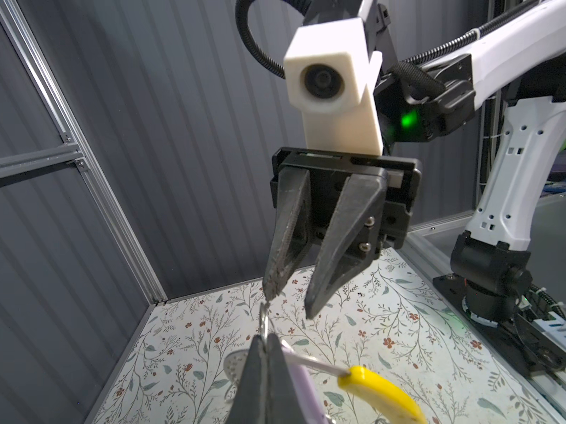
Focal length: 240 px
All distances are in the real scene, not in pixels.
pixel <238, 317> → pixel <288, 59> length: 56.9 centimeters.
pixel <288, 59> camera range: 11.5 centimeters.
pixel <201, 294> distance from lens: 69.5 centimeters.
estimated depth of pixel <90, 190>: 58.7 centimeters.
camera depth of pixel <344, 334>: 47.8 centimeters.
lens-to-pixel <496, 402> distance: 34.6 centimeters.
pixel <238, 317> depth (from camera): 57.9 centimeters.
